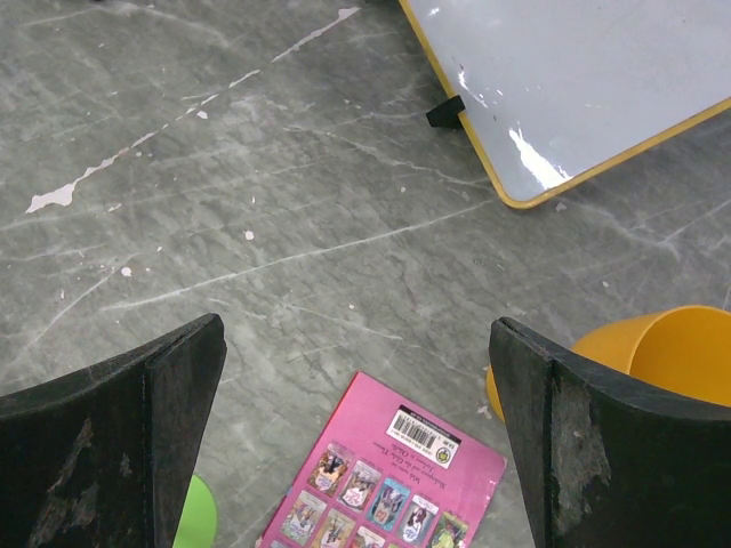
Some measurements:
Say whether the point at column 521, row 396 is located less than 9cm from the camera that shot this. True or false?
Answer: false
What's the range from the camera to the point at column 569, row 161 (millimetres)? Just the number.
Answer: 341
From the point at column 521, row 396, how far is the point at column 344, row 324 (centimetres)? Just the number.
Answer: 23.5
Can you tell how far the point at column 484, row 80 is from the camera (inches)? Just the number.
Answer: 14.3
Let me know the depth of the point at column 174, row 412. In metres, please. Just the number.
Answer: 0.108
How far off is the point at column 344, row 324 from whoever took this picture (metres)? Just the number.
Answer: 0.347
